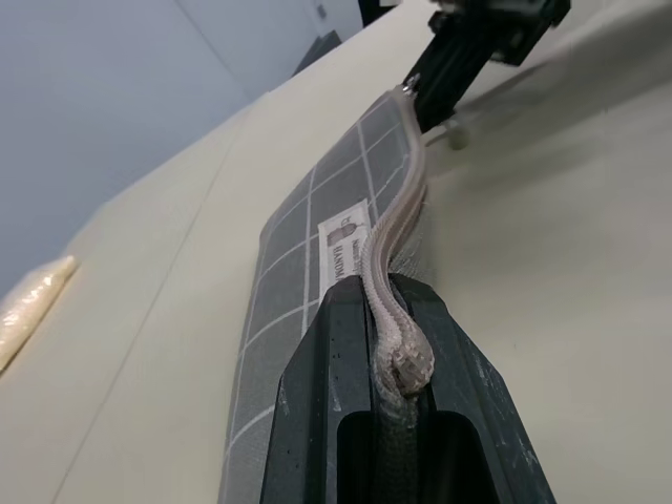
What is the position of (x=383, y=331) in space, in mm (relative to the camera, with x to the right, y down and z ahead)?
(8, 12, 67)

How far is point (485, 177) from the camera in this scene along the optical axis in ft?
0.671

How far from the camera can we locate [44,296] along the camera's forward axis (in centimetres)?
51.4

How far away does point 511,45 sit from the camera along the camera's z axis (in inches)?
8.31

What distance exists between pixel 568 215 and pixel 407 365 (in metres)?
0.131

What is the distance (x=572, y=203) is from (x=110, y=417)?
0.911 ft

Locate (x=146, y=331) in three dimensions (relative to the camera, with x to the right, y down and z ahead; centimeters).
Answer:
(-14.3, 5.8, 31.1)

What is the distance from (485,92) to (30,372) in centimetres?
46.2

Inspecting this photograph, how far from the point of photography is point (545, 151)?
0.194 m

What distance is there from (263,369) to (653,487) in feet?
0.392

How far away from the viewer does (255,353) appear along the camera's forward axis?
0.552 ft

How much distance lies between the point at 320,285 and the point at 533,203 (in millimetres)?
98

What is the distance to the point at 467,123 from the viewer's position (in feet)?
0.814

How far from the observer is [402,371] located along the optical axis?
2.38 inches

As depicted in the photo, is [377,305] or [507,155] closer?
[377,305]

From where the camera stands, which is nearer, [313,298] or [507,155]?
[313,298]

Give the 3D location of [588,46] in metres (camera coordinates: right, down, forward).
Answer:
(0.146, -0.121, 0.236)

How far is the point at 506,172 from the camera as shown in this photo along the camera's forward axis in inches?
7.84

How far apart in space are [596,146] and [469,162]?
59mm

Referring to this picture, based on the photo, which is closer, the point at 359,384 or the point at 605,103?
the point at 359,384

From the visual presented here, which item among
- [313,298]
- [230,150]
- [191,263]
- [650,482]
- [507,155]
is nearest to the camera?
[650,482]

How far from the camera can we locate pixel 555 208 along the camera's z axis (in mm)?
166

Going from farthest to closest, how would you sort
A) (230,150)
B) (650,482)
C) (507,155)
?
(230,150), (507,155), (650,482)
